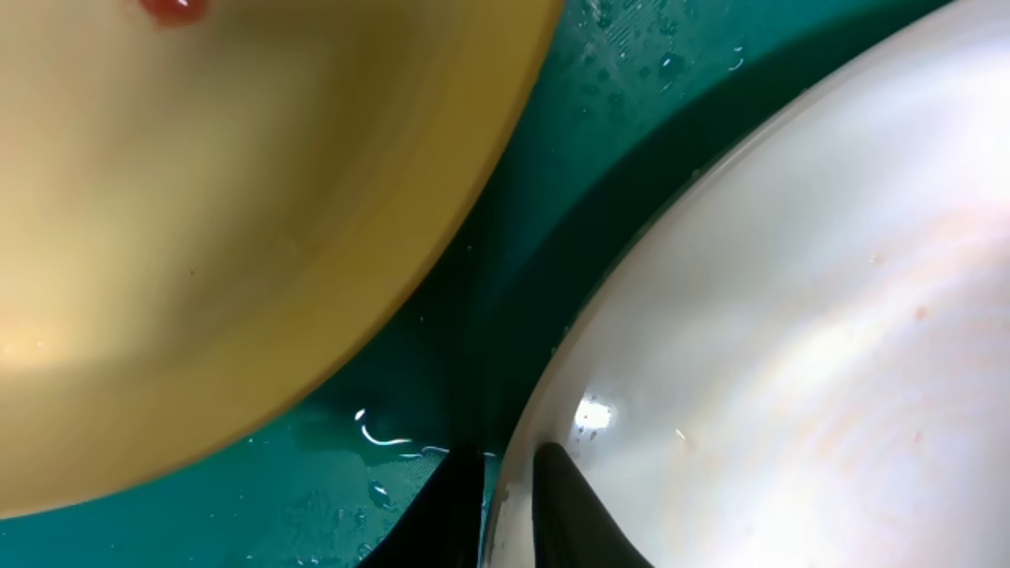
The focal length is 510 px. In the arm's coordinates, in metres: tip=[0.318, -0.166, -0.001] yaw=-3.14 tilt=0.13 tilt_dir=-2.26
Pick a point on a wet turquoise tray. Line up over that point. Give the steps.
Wet turquoise tray: pixel (671, 71)
Going straight down, the gripper lands at: (502, 461)
Gap right in the image ≈ 0.025 m
Gap up in the image ≈ 0.069 m
Image right, in the arm's axes = (cos(yaw), sin(yaw)) = (cos(-3.14), sin(-3.14)) = (-1.000, -0.002)
Image up, in the arm's axes = (-sin(yaw), cos(yaw)) = (0.002, -1.000)
Move = gap right · image right + gap up · image up = 0.025 · (-1.000, -0.002) + 0.069 · (0.002, -1.000) = (-0.025, -0.069) m
Goal = tip + move = (0.318, -0.166) + (-0.025, -0.069) = (0.293, -0.235) m
Length of the move = √((-0.025)² + (-0.069)²) = 0.073 m
Lined up before moving (within 0.02 m)? 0.073 ≥ 0.02, so no
